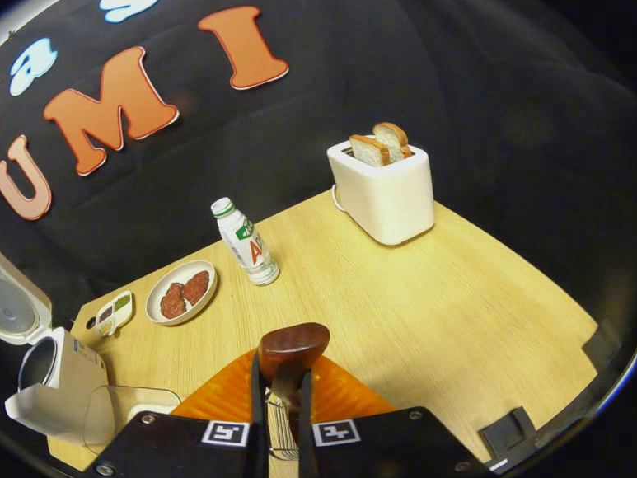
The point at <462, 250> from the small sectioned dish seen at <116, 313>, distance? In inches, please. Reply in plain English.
The 3D distance between the point at <462, 250> and the small sectioned dish seen at <116, 313> comes to 34.5 in.
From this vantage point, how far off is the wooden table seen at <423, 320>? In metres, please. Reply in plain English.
The z-distance from the camera to the wooden table seen at <423, 320> is 0.332 m.
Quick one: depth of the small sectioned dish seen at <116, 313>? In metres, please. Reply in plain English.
Along the camera's viewing axis, the small sectioned dish seen at <116, 313> is 0.573 m out.
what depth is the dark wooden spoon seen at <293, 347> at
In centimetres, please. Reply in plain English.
The z-distance from the camera to the dark wooden spoon seen at <293, 347> is 10.4 cm.
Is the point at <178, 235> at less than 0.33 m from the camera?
No
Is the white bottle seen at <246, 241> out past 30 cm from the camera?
Yes
